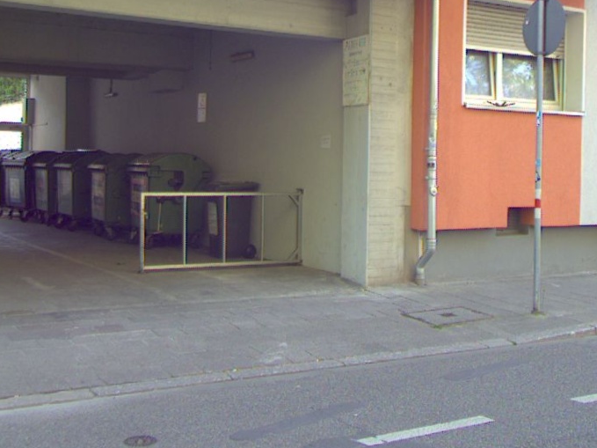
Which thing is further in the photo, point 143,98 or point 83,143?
point 83,143

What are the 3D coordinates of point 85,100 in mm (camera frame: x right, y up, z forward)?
(-4744, 2631, 18967)

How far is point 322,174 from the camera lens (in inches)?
437

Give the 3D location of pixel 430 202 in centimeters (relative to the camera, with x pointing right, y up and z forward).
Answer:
(157, 25, 1041)

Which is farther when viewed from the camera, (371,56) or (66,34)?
(66,34)

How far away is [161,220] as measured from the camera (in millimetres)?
13262

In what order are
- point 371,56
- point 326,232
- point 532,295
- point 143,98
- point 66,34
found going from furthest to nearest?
point 143,98 → point 66,34 → point 326,232 → point 371,56 → point 532,295

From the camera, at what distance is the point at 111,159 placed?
47.1 feet

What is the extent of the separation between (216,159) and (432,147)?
436 cm

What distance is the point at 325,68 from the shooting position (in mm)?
10932

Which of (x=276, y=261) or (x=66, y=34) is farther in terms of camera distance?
(x=66, y=34)

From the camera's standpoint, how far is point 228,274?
10.0 m

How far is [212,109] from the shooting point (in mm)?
13708

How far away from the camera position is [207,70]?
541 inches

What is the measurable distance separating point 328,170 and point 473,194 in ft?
5.97

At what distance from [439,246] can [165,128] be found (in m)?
6.32

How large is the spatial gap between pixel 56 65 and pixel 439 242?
848 cm

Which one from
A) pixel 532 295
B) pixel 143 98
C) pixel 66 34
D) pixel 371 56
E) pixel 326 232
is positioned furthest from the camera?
pixel 143 98

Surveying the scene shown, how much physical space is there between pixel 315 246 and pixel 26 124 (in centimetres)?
1235

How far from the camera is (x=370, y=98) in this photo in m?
10.0

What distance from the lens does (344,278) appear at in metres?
10.1

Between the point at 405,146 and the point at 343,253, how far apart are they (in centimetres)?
145

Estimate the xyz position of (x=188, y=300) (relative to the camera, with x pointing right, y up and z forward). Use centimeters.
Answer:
(-111, -73, 872)
